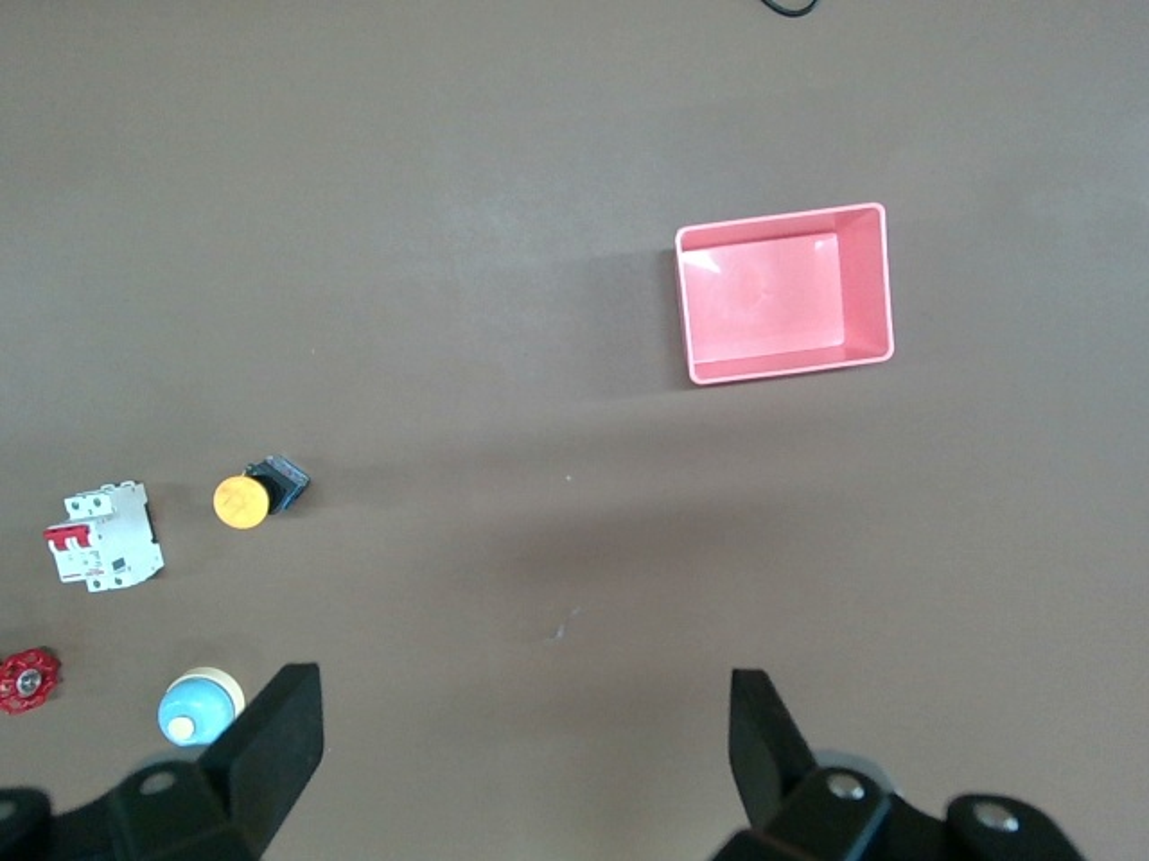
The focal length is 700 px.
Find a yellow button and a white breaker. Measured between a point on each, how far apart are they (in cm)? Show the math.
Yellow button: pixel (241, 501), depth: about 49.7 cm
White breaker: pixel (105, 547), depth: about 52.2 cm
Offset in the image plane: about 12.3 cm
Depth offset = 52.2 - 49.7 = 2.5 cm
Total distance = sqrt(offset in the image plane^2 + depth offset^2) = sqrt(12.3^2 + 2.5^2) = 12.6 cm
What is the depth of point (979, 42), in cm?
51.9
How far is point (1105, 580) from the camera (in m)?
0.584
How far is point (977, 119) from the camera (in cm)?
52.7
